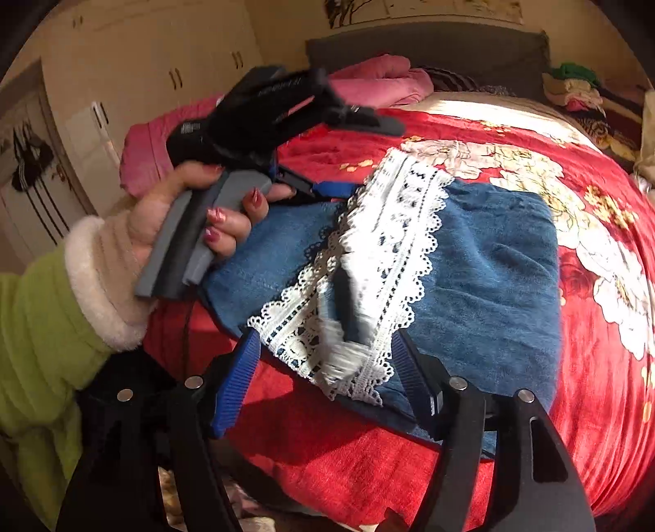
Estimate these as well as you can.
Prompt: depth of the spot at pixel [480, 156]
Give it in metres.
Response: 0.324

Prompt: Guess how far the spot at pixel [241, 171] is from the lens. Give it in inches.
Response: 6.6

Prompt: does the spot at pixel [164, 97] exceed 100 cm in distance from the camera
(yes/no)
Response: Yes

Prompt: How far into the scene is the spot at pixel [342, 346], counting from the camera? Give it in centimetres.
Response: 14.8

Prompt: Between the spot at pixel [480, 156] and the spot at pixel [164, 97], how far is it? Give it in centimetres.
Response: 247.1

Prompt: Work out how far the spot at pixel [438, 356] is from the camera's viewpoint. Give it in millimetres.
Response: 134

